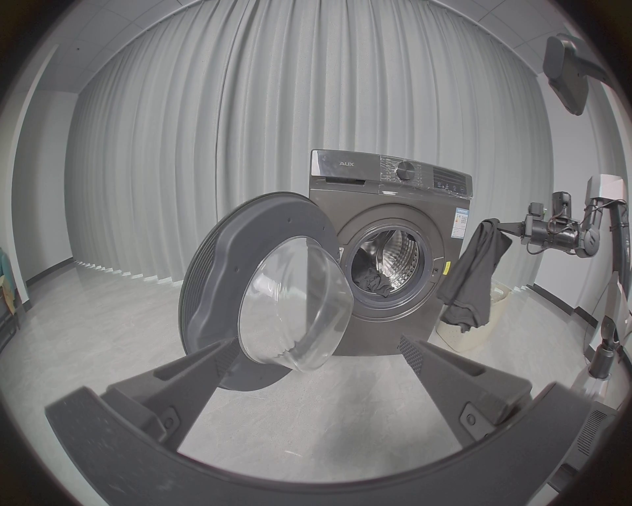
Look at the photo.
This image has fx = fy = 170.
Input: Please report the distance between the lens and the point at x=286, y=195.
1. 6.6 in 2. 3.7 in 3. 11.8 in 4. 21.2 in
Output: 3.
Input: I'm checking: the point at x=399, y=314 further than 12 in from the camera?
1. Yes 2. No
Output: 1.
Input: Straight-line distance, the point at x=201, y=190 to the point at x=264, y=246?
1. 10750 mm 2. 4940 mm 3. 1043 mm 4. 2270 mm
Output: 3.
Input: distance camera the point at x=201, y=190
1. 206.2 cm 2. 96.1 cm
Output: 2.
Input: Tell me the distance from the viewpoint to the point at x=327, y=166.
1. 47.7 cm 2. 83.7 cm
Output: 1.
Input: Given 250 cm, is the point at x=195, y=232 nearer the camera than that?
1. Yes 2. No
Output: 1.
